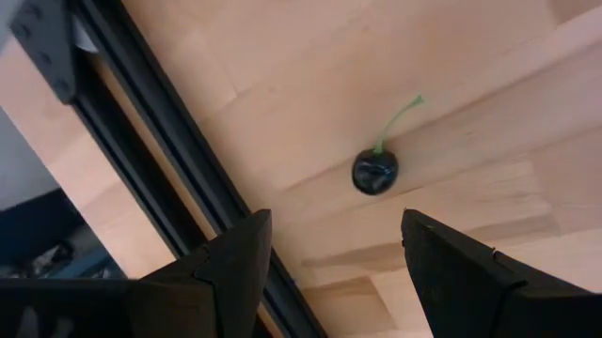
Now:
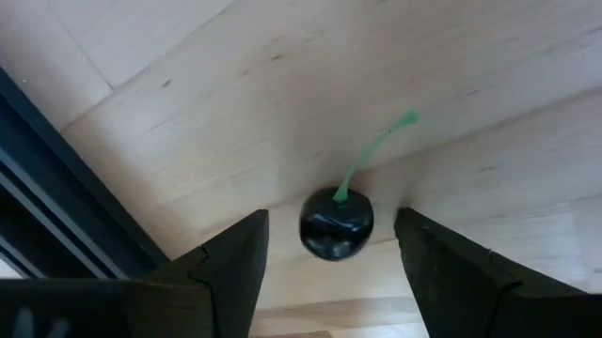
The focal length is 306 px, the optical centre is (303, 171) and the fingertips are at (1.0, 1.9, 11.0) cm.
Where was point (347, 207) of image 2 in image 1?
[381, 157]
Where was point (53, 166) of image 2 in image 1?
[191, 145]
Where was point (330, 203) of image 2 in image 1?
[371, 154]
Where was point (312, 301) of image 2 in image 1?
[356, 248]
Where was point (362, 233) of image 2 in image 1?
[391, 177]
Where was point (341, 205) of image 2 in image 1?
[378, 155]
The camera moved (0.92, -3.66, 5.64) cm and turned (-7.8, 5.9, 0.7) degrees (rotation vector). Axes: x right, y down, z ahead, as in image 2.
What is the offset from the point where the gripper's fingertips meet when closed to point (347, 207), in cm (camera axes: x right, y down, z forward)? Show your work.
Same point in image 1: (381, 157)
Lens distortion: small
Corrected for the turn = (381, 157) rotated by (7.8, -5.9, -0.7) degrees = (349, 115)
Parallax in y = 115 - 207 = -92 px
Pixels from centre = 115 - 171 = -56 px
Depth = (focal length · move down - pixels from centre · move ahead) / parallax = (306 · (-3.66) - (-56) · 5.64) / (-92) = (-1119.96 - (-315.84)) / (-92) = -804.12 / (-92) = 8.7 cm
Right of the camera = (x - centre x) · depth / focal length = (347 - 303) · 8.7 / 306 = 1.3 cm
Down from the camera = (y - centre y) · depth / focal length = (207 - 171) · 8.7 / 306 = 1.0 cm
From the fingertips = (right, down, depth) - fingertips = (1.3, 1.0, 8.7) - (1.0, 1.9, 11.0) = (0.3, -0.9, -2.3) cm
Would closing now pinch that exact spot? maybe
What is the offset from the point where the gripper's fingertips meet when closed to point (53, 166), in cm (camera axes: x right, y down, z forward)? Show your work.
Same point in image 1: (191, 145)
Lens distortion: small
Corrected for the turn = (191, 145) rotated by (7.8, -5.9, -0.7) degrees = (150, 102)
Parallax in x = 150 - 53 = 97 px
Pixels from centre = 150 - 303 = -153 px
Depth = (focal length · move right - pixels from centre · move ahead) / parallax = (306 · 0.92 - (-153) · 5.64) / 97 = (281.52 - (-862.92)) / 97 = 1144.44 / 97 = 11.8 cm
Right of the camera ≈ -9.8 cm
Down from the camera ≈ -0.2 cm
From the fingertips = (right, down, depth) - fingertips = (-9.8, -0.2, 11.8) - (1.0, 1.9, 11.0) = (-10.8, -2.1, 0.8) cm
Would closing now pinch that exact spot? no
